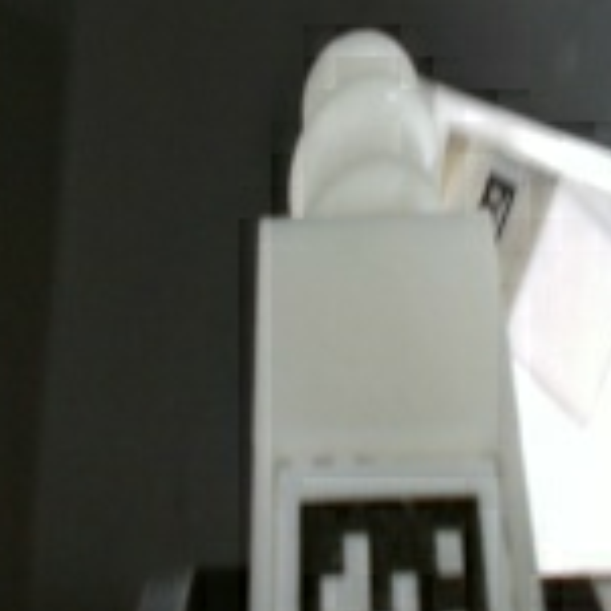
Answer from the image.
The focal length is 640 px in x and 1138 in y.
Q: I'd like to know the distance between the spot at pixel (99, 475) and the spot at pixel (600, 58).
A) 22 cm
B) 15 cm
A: A
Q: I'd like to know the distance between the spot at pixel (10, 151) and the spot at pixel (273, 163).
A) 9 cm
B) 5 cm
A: A
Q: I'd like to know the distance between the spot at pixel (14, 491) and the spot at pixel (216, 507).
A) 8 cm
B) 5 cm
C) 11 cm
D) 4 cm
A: A
